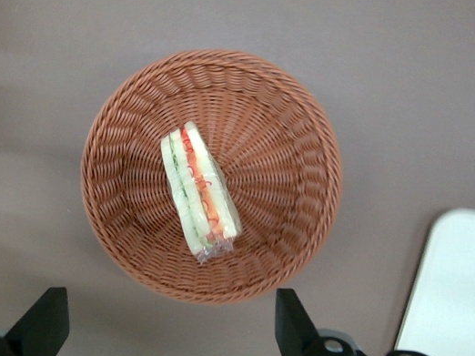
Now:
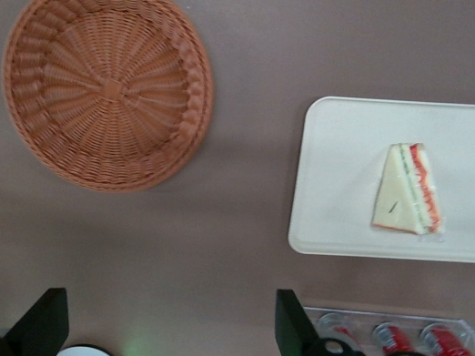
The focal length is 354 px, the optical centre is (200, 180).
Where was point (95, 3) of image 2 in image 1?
[208, 80]
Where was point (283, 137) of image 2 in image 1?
[399, 250]
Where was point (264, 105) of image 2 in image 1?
[382, 212]
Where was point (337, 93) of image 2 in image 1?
[470, 207]
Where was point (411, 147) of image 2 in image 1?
out of view
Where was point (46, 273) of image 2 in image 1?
out of view
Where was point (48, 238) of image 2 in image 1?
[94, 339]
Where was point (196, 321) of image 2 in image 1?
out of view
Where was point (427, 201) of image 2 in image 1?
out of view
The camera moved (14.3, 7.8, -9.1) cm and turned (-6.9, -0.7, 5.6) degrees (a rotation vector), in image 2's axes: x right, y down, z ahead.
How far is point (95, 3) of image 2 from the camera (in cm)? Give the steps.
In image 1: (208, 80)
Lens distortion: small
With the camera's turn undone = (208, 80) rotated by (6.9, 0.7, -5.6) degrees = (200, 32)
Parallax in x = 200 - 95 = 105 px
Pixels from centre = 200 - 200 = 0 px
Depth = (focal length * move right - pixels from centre * move ahead) / parallax = (354 * 14.3 - 0 * (-9.1)) / 105 = (5062.2 - 0) / 105 = 5062.2 / 105 = 48.2 cm
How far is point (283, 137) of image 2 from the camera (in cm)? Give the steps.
In image 1: (399, 250)
Lens distortion: small
With the camera's turn undone = (399, 250) rotated by (6.9, 0.7, -5.6) degrees = (406, 187)
Parallax in x = 406 - 283 = 123 px
Pixels from centre = 406 - 200 = 206 px
Depth = (focal length * move right - pixels from centre * move ahead) / parallax = (354 * 14.3 - 206 * (-9.1)) / 123 = (5062.2 - (-1874.6)) / 123 = 6936.8 / 123 = 56.4 cm
